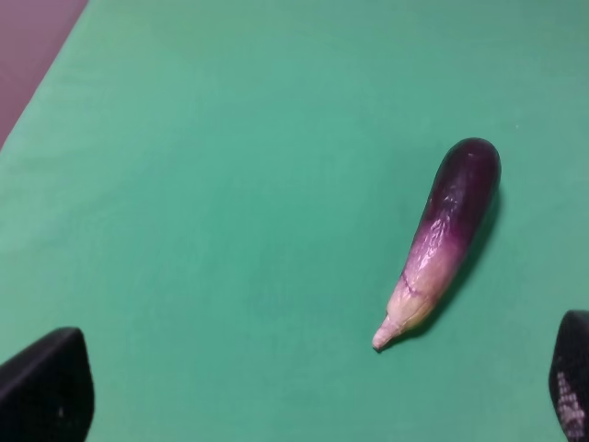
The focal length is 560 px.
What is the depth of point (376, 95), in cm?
46.2
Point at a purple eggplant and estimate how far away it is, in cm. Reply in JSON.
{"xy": [444, 235], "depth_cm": 35.7}
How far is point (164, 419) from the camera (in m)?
0.323
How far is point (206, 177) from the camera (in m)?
0.410
